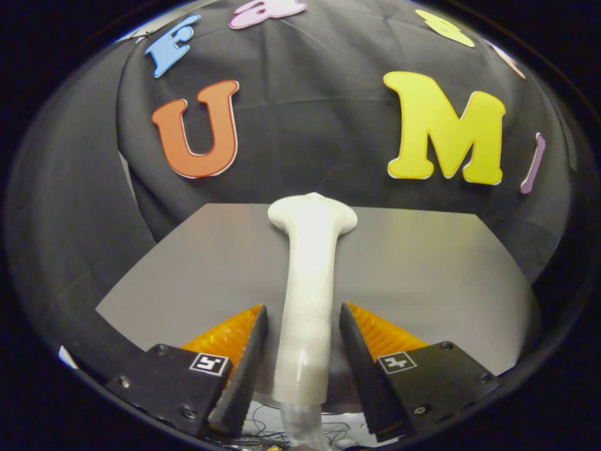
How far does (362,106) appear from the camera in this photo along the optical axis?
33.1 cm

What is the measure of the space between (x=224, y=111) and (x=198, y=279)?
0.410m

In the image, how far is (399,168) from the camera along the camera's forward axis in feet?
1.313

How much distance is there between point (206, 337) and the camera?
8.7 centimetres

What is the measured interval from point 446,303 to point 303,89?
1.516ft

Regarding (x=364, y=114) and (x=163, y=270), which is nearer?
(x=163, y=270)

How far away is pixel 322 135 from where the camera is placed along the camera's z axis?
0.381 m

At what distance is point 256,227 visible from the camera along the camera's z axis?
0.888 feet

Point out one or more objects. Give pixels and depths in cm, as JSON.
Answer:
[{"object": "white garment steamer", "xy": [309, 275], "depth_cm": 15.5}, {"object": "plain grey table", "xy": [431, 269], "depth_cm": 16.5}, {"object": "small square marker tag", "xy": [210, 363], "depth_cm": 5.8}]

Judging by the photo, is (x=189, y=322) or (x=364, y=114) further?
(x=364, y=114)

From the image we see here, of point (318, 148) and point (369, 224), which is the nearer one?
point (369, 224)

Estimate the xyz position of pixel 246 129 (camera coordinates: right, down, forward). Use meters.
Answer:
(-0.120, -0.243, 0.389)

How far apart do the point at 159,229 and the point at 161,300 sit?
1.838 feet

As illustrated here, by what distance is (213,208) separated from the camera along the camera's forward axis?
0.349 metres

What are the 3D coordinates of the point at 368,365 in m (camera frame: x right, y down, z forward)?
(0.031, 0.074, 0.066)

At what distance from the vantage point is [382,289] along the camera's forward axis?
151 millimetres

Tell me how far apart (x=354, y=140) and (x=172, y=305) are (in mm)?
437

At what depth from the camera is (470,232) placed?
223 mm
